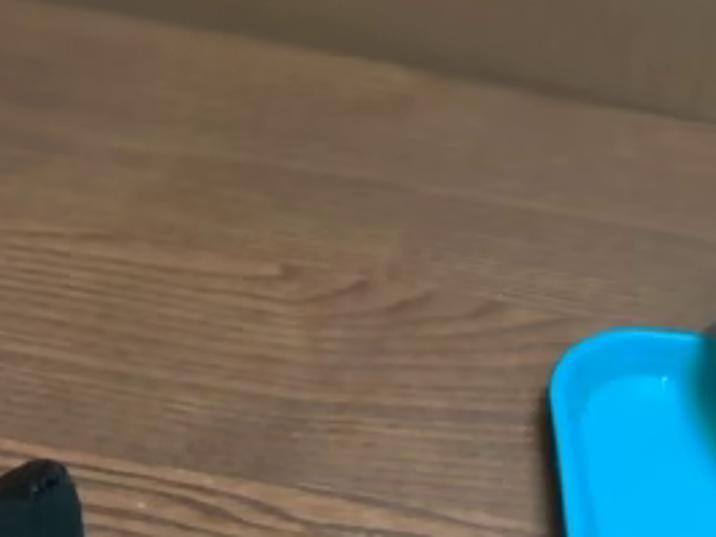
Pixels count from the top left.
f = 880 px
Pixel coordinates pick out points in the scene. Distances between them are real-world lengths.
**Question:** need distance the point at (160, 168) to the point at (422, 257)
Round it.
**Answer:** Looks like 15 centimeters.

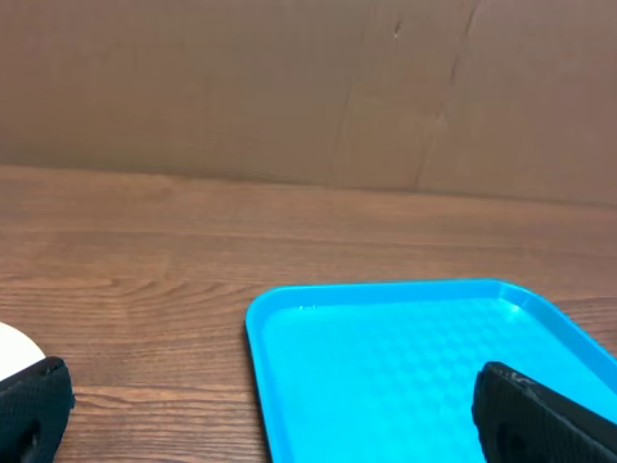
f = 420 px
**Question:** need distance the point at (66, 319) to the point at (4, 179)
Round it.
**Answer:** Looks like 30 centimeters.

